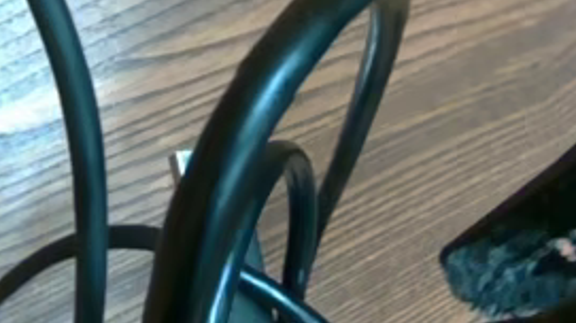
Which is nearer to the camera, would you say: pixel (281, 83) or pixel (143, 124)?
Pixel (281, 83)

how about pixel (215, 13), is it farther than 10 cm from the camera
Yep

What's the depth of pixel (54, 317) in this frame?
Roughly 23.5 cm

